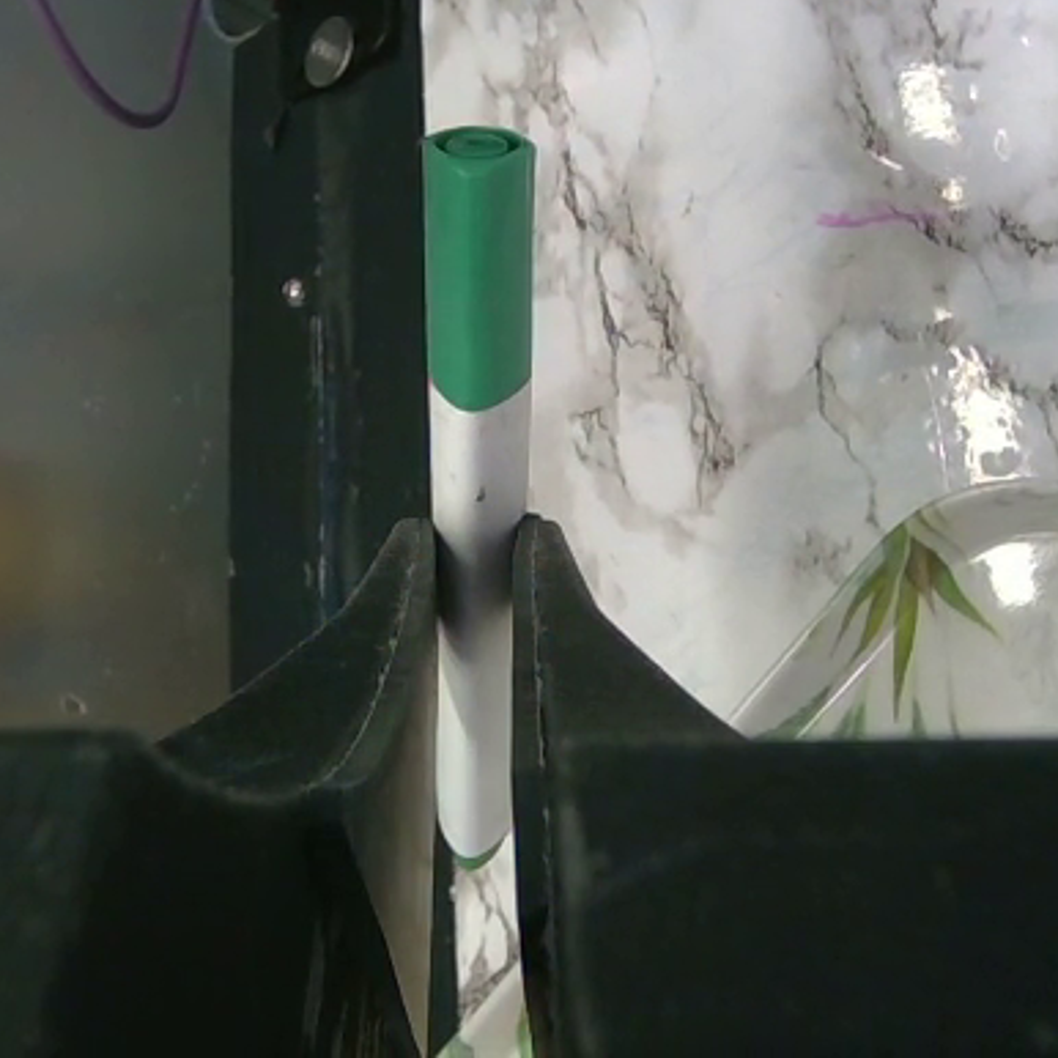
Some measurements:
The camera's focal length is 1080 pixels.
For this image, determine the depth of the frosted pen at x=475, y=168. 11.1 centimetres.
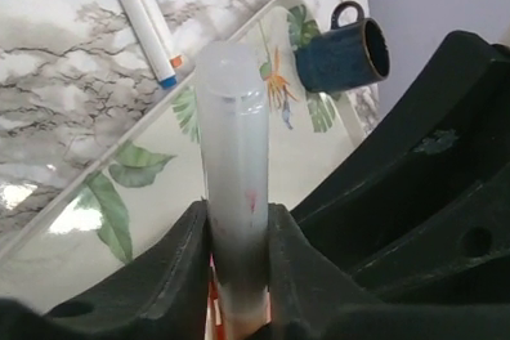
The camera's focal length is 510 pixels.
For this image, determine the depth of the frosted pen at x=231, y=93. 9.6 centimetres.
